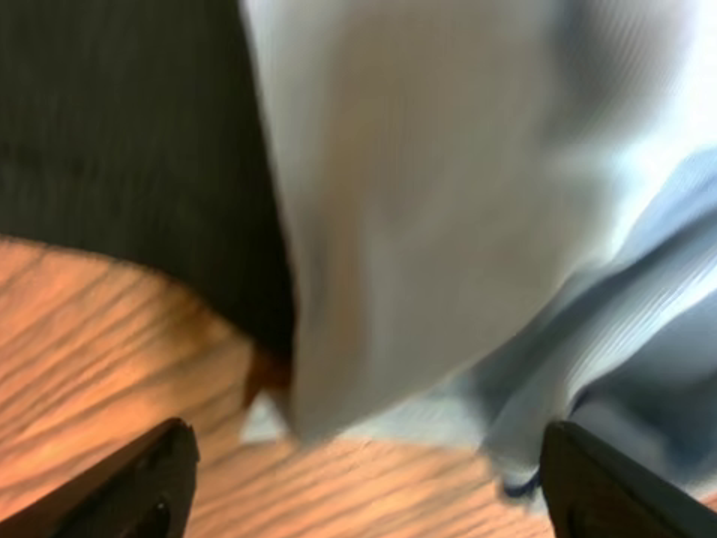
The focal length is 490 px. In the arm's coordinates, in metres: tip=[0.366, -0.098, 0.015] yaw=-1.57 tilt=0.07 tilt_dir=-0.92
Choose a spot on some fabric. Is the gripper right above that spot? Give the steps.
Fabric: at (563, 164)
Spot straight below the gripper: (364, 408)
Error right in the image ≈ 0.037 m
Error up in the image ≈ 0.052 m
Image right, in the arm's axes = (cos(yaw), sin(yaw)) = (cos(-1.57), sin(-1.57)) = (0.001, -1.000)
Image up, in the arm's axes = (-sin(yaw), cos(yaw)) = (1.000, 0.001)
Move = error right × image right + error up × image up = 0.037 × (0.001, -1.000) + 0.052 × (1.000, 0.001) = (0.052, -0.037) m
Target = tip + move = (0.366, -0.098) + (0.052, -0.037) = (0.418, -0.135) m
Distance to move = √(0.052² + (-0.037)²) = 0.064 m
Lined up (within 0.02 m)? 0.064 ≥ 0.02, so no
